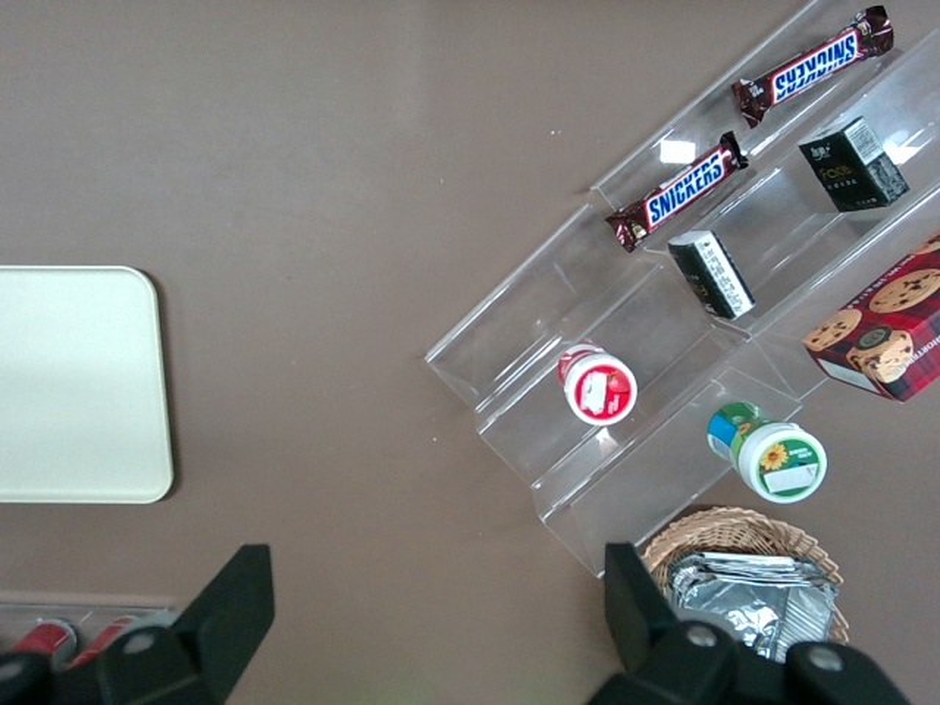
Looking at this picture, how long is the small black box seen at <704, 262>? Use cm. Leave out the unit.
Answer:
7.5
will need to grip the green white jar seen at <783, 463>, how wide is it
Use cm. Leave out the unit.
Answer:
4.7
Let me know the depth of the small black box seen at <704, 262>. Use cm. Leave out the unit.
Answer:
43.2
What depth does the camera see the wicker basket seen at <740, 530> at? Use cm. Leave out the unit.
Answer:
61.1
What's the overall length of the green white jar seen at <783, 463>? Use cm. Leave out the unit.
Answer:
8.2
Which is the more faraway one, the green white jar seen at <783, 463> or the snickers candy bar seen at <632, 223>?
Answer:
snickers candy bar
